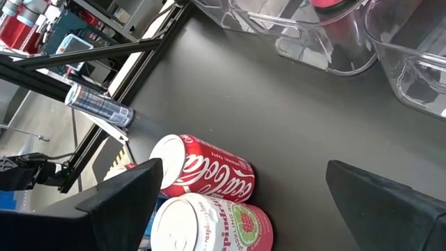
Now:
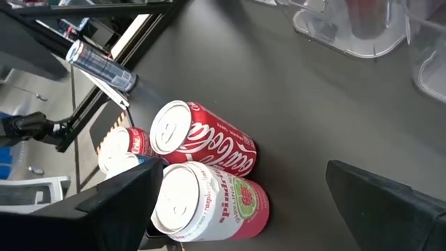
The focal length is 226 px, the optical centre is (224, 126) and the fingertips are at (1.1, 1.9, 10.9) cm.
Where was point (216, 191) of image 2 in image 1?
[215, 222]
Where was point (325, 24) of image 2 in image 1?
[304, 48]
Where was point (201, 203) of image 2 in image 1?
[201, 235]
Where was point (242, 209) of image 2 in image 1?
[244, 236]
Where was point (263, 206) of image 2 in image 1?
[265, 230]
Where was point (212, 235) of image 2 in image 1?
out of view
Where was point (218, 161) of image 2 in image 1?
[216, 189]
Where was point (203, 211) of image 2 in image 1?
[203, 243]
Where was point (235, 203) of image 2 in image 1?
[235, 232]
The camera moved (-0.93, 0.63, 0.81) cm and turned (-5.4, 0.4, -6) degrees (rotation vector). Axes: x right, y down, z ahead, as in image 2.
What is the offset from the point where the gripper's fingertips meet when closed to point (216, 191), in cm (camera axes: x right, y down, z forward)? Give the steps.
Same point in image 1: (215, 222)
Lens distortion: small
With the camera's turn undone = (215, 222) rotated by (5.4, -0.4, 6) degrees = (205, 196)
Disparity in x = 205 − 216 = -11 px
Pixels from centre = 205 − 224 = -19 px
Depth = (focal length × move right − pixels from centre × move ahead) / disparity = (226 × (-0.93) − (-19) × 0.81) / (-11) = (-210.18 − (-15.39)) / (-11) = -194.79 / (-11) = 17.7 cm
Right of the camera = (x − centre x) × depth / focal length = (216 − 224) × 17.7 / 226 = -0.6 cm
Down from the camera = (y − centre y) × depth / focal length = (191 − 126) × 17.7 / 226 = 5.1 cm
From the fingertips = (right, down, depth) − fingertips = (-0.6, 5.1, 17.7) − (1.1, 1.9, 10.9) = (-1.7, 3.2, 6.8) cm
Is that point where the fingertips would close? no
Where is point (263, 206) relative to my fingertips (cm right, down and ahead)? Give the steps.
Same point in image 1: (265, 230)
Lens distortion: small, but the shift is too small to rely on once the turn is undone
Depth ≈ 23.8 cm
Right of the camera = (x − centre x) × depth / focal length = (263 − 224) × 23.8 / 226 = 4.1 cm
Down from the camera = (y − centre y) × depth / focal length = (206 − 126) × 23.8 / 226 = 8.4 cm
From the fingertips = (right, down, depth) − fingertips = (4.1, 8.4, 23.8) − (1.1, 1.9, 10.9) = (3.0, 6.5, 12.9) cm
Is that point where the fingertips would close? no
